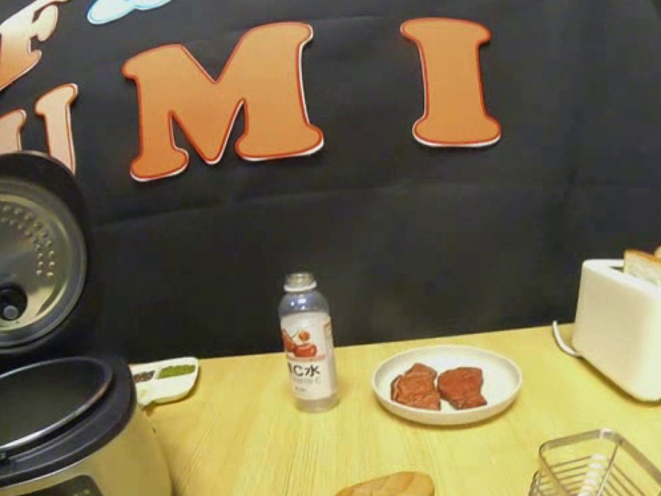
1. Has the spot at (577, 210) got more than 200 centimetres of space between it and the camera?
No
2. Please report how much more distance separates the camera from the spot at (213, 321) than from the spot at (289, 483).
43.3 centimetres
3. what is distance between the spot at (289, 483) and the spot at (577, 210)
71.3 centimetres
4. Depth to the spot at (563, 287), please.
73.9 centimetres
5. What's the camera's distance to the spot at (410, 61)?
67.9 centimetres
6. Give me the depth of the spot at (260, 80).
69.3 centimetres
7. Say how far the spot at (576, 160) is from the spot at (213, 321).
76.8 centimetres
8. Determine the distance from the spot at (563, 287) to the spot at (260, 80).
70.5 centimetres
